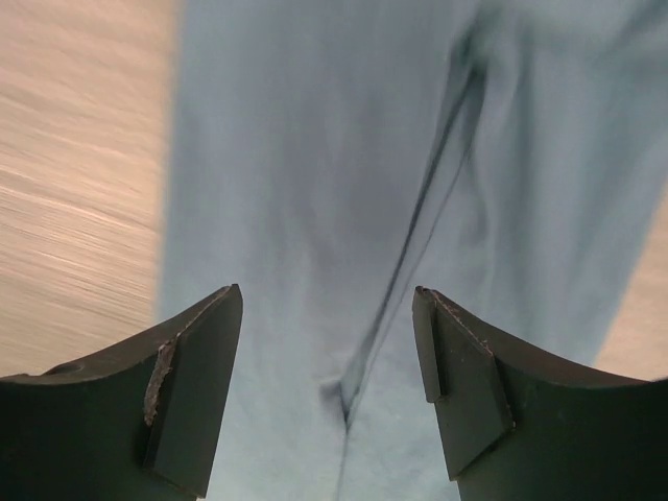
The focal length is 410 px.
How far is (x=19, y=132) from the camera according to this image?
0.225 metres

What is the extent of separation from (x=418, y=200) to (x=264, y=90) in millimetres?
93

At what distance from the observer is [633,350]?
21.1cm

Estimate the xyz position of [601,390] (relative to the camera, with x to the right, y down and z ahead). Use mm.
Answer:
(32, 17, 48)

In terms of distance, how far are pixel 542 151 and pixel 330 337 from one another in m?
0.143

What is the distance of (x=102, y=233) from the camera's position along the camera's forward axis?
0.772 ft

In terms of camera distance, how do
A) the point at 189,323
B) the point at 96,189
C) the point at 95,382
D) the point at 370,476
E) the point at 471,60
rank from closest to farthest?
the point at 95,382
the point at 189,323
the point at 471,60
the point at 96,189
the point at 370,476

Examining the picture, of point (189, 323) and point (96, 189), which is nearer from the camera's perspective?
point (189, 323)

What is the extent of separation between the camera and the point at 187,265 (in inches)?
9.13

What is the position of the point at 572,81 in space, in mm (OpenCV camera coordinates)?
(106, -75, 181)

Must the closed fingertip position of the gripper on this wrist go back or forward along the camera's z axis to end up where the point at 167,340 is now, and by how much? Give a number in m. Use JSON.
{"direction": "back", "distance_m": 0.058}

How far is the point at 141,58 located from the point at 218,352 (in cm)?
16.4

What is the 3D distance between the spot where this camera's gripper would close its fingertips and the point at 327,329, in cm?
8.3

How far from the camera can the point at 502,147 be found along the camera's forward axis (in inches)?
7.58

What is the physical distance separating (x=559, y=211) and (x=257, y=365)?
0.599 feet

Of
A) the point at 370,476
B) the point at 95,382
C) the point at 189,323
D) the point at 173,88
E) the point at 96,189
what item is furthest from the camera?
the point at 370,476

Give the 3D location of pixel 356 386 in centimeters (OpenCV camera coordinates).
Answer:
(1.2, 7.9, 23.7)

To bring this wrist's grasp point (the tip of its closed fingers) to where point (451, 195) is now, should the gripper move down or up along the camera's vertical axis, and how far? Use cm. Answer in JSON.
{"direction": "up", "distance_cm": 4.5}

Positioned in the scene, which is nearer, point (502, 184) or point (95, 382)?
point (95, 382)

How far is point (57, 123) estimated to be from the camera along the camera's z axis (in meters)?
0.220

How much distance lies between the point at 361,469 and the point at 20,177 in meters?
0.268

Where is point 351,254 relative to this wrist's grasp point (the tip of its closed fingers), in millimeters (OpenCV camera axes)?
(11, -16, 68)

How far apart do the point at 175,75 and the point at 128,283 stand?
12.2 centimetres

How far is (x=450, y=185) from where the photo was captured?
0.659 ft

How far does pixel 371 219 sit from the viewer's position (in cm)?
21.1

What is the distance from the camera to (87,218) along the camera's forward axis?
234 millimetres

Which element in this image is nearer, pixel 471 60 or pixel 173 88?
pixel 471 60
